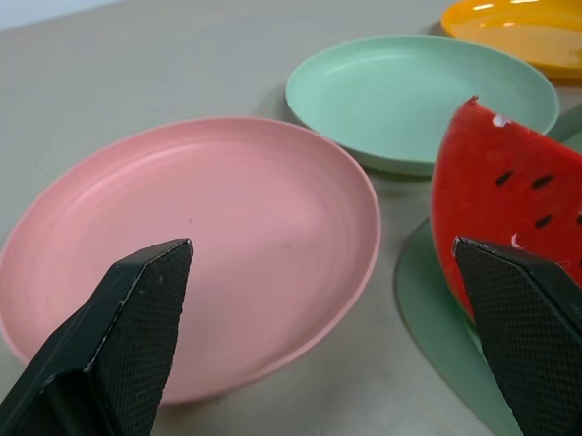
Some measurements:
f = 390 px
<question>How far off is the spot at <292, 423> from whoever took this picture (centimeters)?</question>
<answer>15.2 cm</answer>
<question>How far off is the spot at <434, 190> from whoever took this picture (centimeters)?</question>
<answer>16.5 cm</answer>
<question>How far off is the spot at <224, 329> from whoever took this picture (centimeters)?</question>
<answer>17.7 cm</answer>
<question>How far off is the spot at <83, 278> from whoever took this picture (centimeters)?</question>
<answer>20.1 cm</answer>
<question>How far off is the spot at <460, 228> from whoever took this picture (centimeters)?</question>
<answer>15.7 cm</answer>
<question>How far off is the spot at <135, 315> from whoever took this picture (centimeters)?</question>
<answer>6.9 cm</answer>
